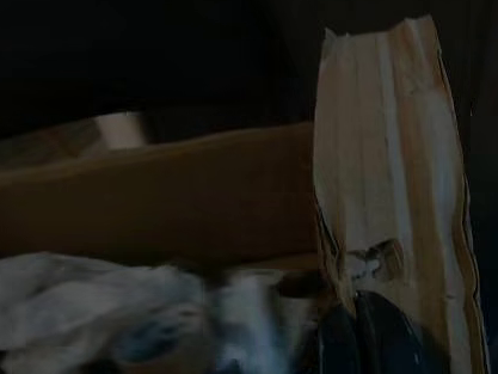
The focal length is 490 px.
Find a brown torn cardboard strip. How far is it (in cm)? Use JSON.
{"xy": [387, 163], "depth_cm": 13.7}
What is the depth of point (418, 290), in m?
0.120
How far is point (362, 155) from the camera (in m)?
0.140
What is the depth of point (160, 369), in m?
0.351
